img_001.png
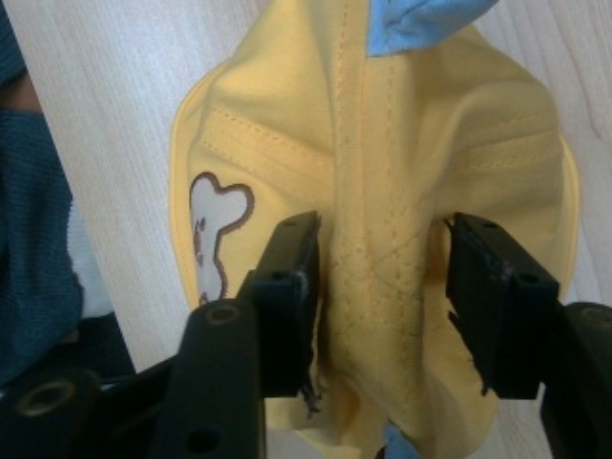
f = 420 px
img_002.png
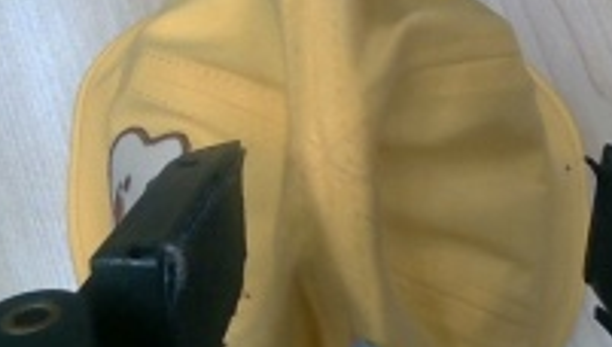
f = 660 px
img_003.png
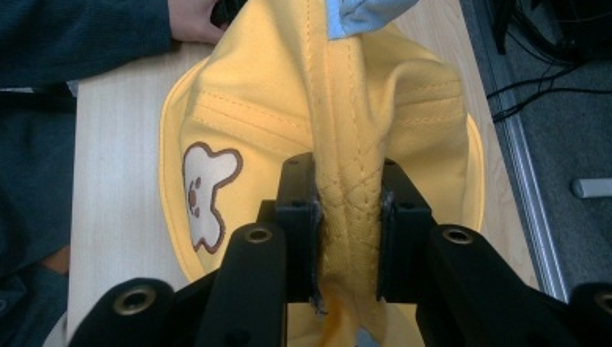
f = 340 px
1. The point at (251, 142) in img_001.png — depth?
12.1 cm
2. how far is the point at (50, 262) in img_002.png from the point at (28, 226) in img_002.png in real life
1.6 cm
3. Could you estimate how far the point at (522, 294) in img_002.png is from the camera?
18.5 cm
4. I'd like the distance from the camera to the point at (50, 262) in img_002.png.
25.1 cm
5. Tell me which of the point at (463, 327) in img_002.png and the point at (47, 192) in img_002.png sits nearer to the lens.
The point at (463, 327) in img_002.png
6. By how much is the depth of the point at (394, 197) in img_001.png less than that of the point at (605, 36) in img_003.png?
127.5 cm
